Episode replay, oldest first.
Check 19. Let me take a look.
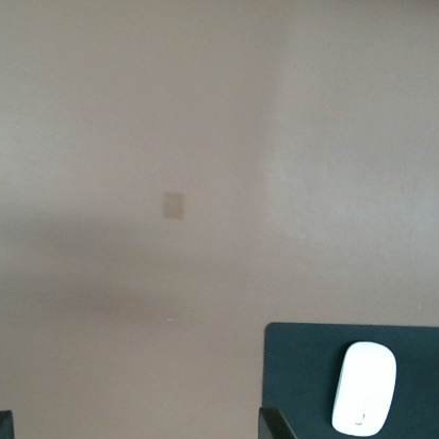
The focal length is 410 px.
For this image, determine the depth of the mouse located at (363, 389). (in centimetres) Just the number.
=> 46.0
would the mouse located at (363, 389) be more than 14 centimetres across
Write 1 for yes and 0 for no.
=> 0
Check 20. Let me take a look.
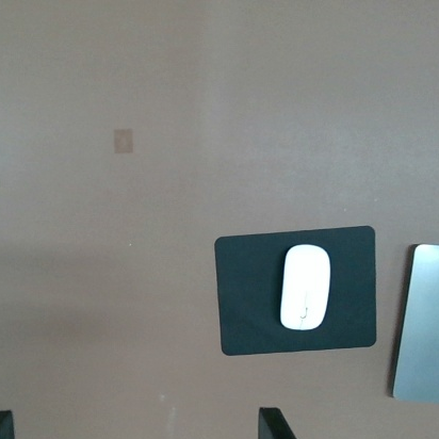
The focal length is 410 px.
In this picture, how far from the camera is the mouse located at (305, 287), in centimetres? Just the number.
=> 52.8
